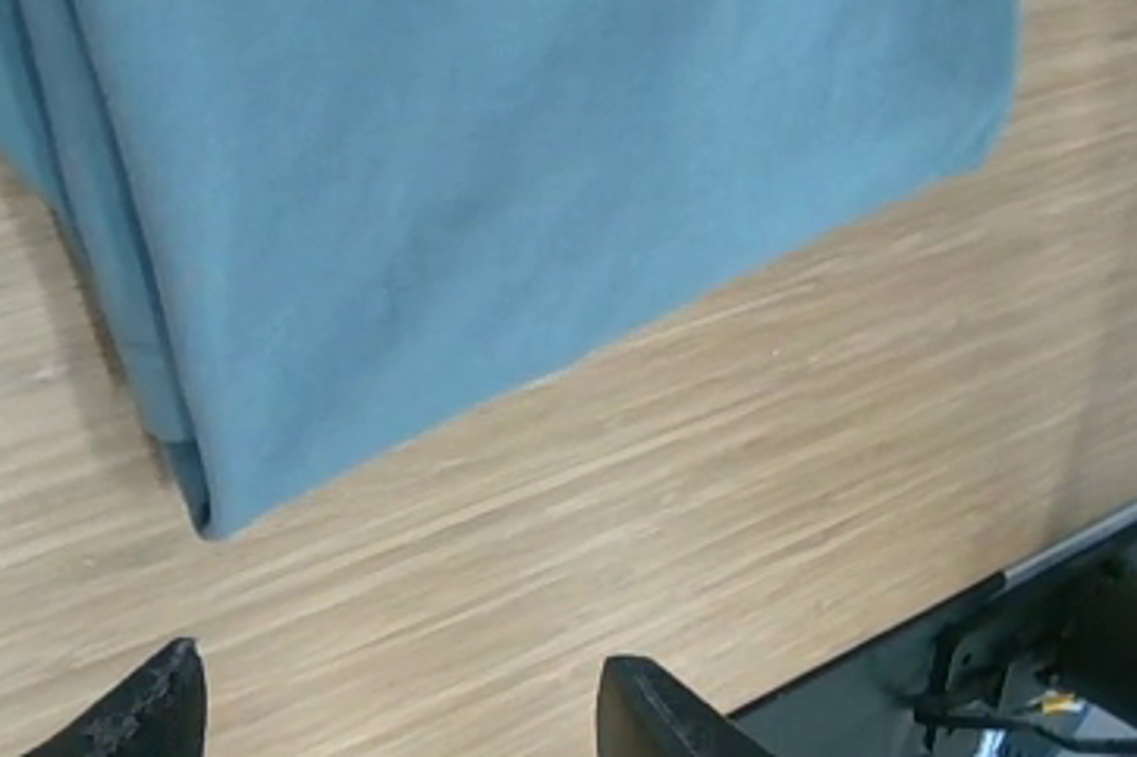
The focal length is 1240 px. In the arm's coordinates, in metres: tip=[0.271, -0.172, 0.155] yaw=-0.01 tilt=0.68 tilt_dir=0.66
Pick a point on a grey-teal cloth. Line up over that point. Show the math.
Grey-teal cloth: pixel (403, 70)
Where the gripper would land: (45, 328)
Gap right in the picture ≈ 0.070 m
Gap up in the picture ≈ 0.050 m
Picture right, in the arm's axes = (cos(yaw), sin(yaw)) = (cos(-0.01), sin(-0.01)) = (1.000, -0.010)
Picture up, in the arm's axes = (-sin(yaw), cos(yaw)) = (0.010, 1.000)
Move = gap right * picture right + gap up * picture up = 0.070 * (1.000, -0.010) + 0.050 * (0.010, 1.000) = (0.071, 0.049) m
Goal = tip + move = (0.271, -0.172) + (0.071, 0.049) = (0.342, -0.123) m
Distance to move = sqrt(0.071^2 + 0.049^2) = 0.086 m
Lined up to begin with (within 0.02 m)? 0.086 >= 0.02, so no
